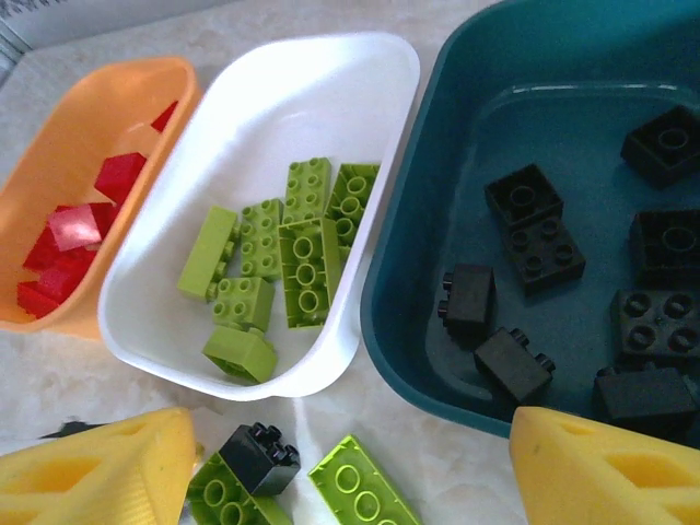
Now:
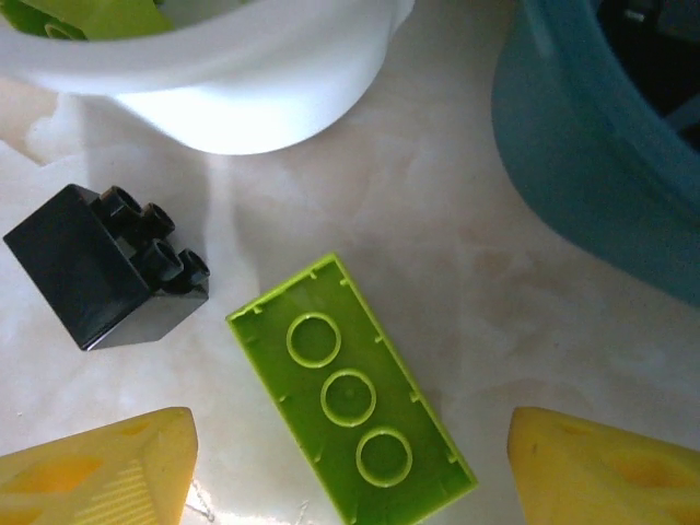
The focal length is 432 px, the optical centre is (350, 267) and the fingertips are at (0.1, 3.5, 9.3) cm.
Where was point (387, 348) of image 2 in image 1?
[380, 477]
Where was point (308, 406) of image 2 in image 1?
[349, 513]
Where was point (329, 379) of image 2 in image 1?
[357, 497]
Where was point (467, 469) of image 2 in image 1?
out of view
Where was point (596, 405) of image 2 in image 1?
[499, 494]
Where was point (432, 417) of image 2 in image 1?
[406, 510]
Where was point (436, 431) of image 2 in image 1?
[409, 517]
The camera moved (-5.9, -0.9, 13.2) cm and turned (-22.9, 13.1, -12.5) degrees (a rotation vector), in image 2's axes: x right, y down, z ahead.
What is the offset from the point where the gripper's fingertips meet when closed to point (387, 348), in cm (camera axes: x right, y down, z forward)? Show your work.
Match in image 1: (380, 477)
Lens distortion: small
Corrected for the turn = (380, 477) rotated by (22.9, -13.1, 12.5) degrees = (257, 283)
Disparity in x = 257 - 387 = -130 px
Pixels from centre = 257 - 350 = -93 px
Depth = (focal length * move right - pixels from centre * move ahead) / disparity = (432 * (-5.9) - (-93) * 13.2) / (-130) = (-2548.8 - (-1227.6)) / (-130) = -1321.2 / (-130) = 10.2 cm
Right of the camera = (x - centre x) * depth / focal length = (387 - 350) * 10.2 / 432 = 0.9 cm
Down from the camera = (y - centre y) * depth / focal length = (348 - 267) * 10.2 / 432 = 1.9 cm
From the fingertips = (right, down, depth) - fingertips = (0.9, 1.9, 10.2) - (0.1, 3.5, 9.3) = (0.8, -1.6, 0.9) cm
Between the fingers? maybe
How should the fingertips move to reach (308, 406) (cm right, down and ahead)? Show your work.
Match in image 1: (349, 513)
Lens distortion: small
Corrected for the turn = (349, 513) rotated by (22.9, -13.1, 12.5) degrees = (223, 308)
Disparity in y = 308 - 406 = -98 px
Pixels from centre = 308 - 267 = 41 px
Depth = (focal length * move down - pixels from centre * move ahead) / disparity = (432 * (-0.9) - 41 * 13.2) / (-98) = (-388.8 - 541.2) / (-98) = -930 / (-98) = 9.5 cm
Right of the camera = (x - centre x) * depth / focal length = (308 - 350) * 9.5 / 432 = -0.9 cm
Down from the camera = (y - centre y) * depth / focal length = (406 - 267) * 9.5 / 432 = 3.1 cm
From the fingertips = (right, down, depth) - fingertips = (-0.9, 3.1, 9.5) - (0.1, 3.5, 9.3) = (-1.0, -0.4, 0.2) cm
Between the fingers? yes
